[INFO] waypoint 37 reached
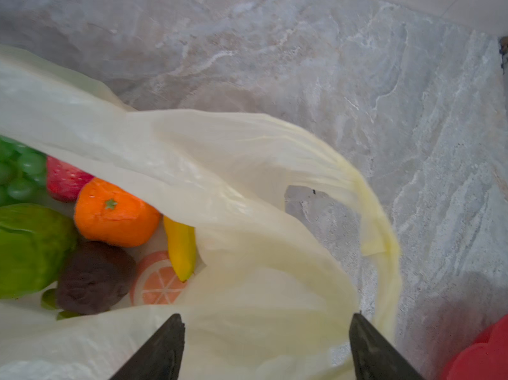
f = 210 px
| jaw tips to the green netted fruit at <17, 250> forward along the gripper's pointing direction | 75 mm |
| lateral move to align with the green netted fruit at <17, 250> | 192 mm left |
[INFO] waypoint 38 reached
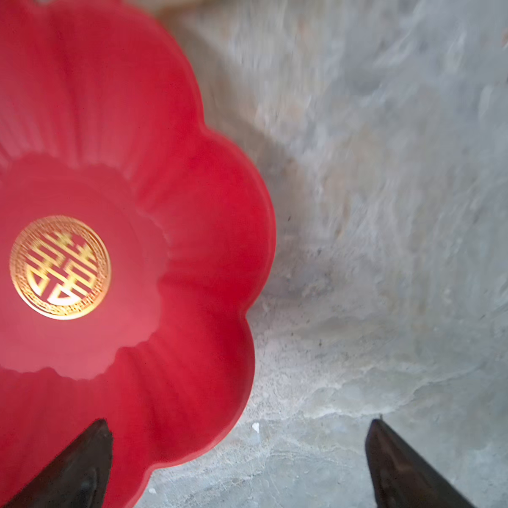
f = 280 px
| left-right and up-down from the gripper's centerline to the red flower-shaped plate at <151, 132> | 45 mm left and 81 mm up |
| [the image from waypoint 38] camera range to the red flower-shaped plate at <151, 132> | 159 mm |
